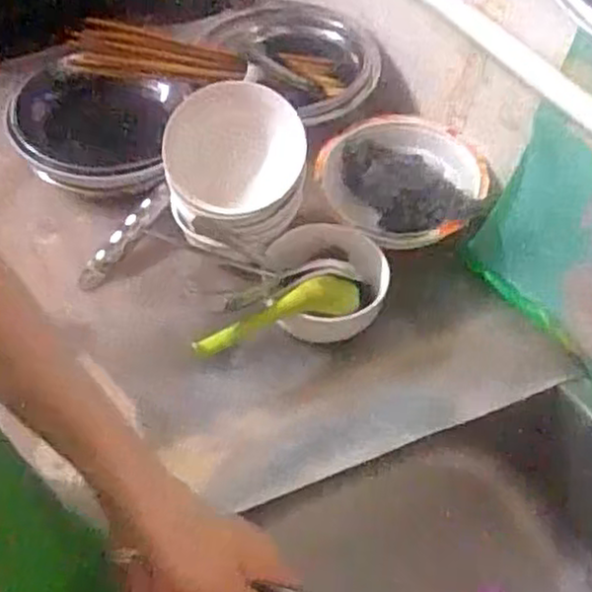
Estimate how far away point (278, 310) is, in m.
0.57
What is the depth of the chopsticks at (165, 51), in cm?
70.0
